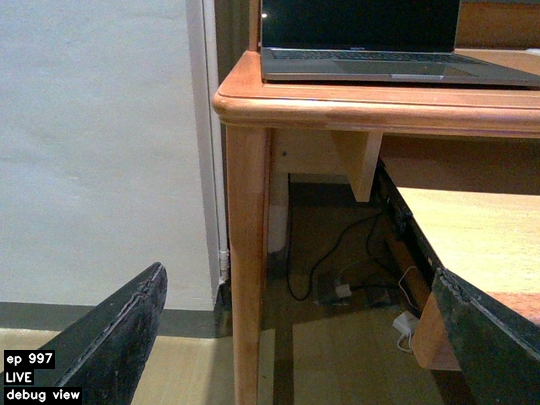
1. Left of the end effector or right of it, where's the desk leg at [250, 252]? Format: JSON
{"estimate": "left"}
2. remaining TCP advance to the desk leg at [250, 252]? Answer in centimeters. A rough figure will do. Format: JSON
{"estimate_cm": 24}
